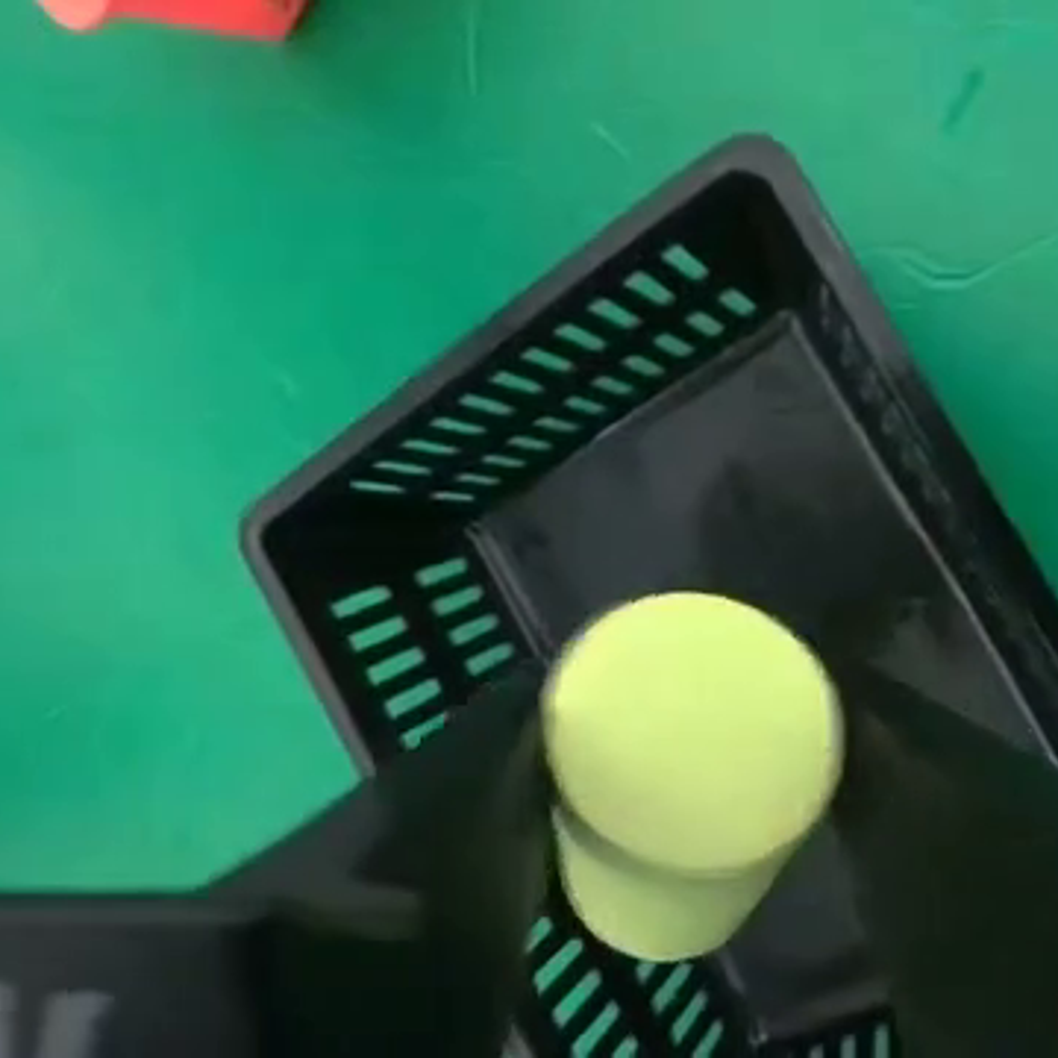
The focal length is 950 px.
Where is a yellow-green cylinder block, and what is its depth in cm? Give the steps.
Position in the image: (680, 747)
Opposite edges: (557, 791), (840, 757)
Size in the image = √((840 − 557)² + (791 − 757)²) = 285 px
True size ≈ 2.6 cm
Depth = focal length × true size / size in the image = 950 × 2.6 / 285 = 8.7 cm
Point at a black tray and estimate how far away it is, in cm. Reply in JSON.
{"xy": [524, 468], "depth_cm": 19.0}
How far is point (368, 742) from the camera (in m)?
0.154
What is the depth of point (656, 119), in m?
0.183
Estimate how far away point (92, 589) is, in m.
0.257
